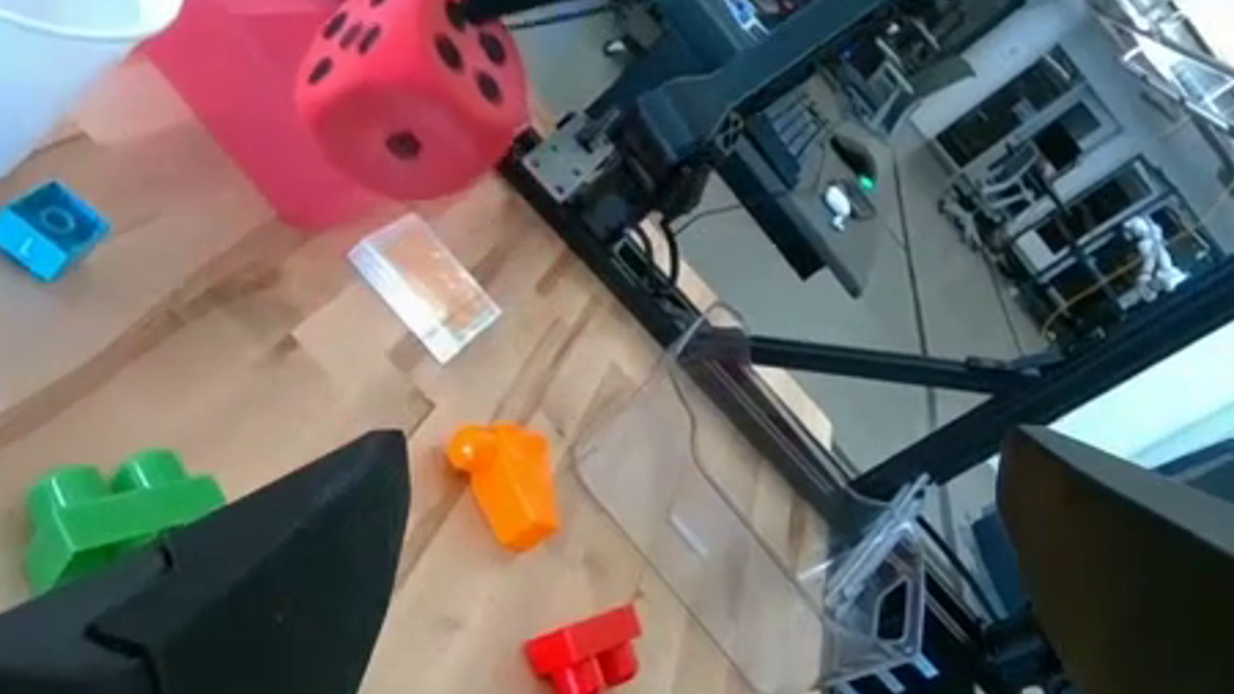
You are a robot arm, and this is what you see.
In this image, the depth of the blue brick is roughly 38.2 cm.
From the image, the width of the blue brick is estimated at 3.6 cm.
Looking through the camera, the red die at 412,75 is about 38.1 cm away.
The red die at 412,75 has a width of 10.6 cm.
The estimated distance from the blue brick at 47,229 to the red die at 412,75 is 17.2 cm.
